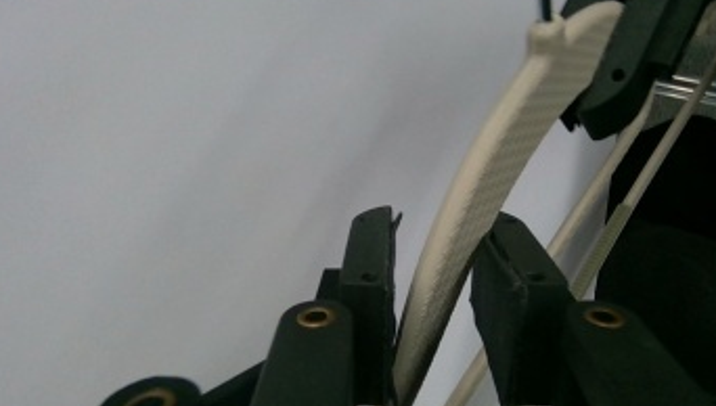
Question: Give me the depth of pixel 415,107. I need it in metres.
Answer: Estimated at 0.273 metres.

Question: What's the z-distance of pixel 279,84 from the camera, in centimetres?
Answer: Roughly 29.7 centimetres from the viewpoint.

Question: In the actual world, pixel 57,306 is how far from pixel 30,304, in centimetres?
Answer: It's about 1.4 centimetres.

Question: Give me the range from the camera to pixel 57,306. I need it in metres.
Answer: Pixel 57,306 sits about 0.221 metres away.

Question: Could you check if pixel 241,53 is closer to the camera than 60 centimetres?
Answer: yes

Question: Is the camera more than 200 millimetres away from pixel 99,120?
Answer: yes

